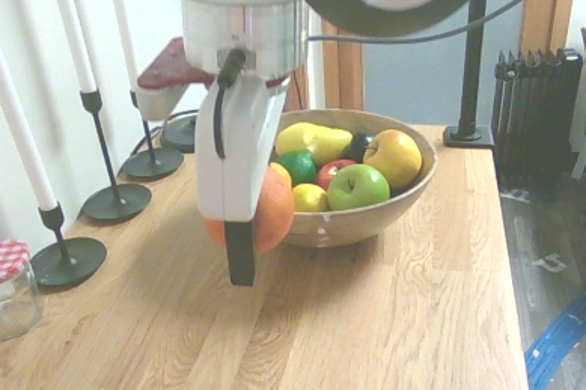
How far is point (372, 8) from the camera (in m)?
0.279
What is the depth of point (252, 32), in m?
0.372
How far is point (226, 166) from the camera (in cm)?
35.6
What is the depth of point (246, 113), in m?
0.349
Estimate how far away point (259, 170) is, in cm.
39.3
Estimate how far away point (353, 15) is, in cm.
29.0
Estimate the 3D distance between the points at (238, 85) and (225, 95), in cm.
3.3
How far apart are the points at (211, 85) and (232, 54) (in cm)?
2.3
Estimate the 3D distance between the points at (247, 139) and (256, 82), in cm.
4.9
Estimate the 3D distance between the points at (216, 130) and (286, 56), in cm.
8.2
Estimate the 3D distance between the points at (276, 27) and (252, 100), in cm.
5.3
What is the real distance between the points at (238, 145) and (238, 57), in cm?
5.9
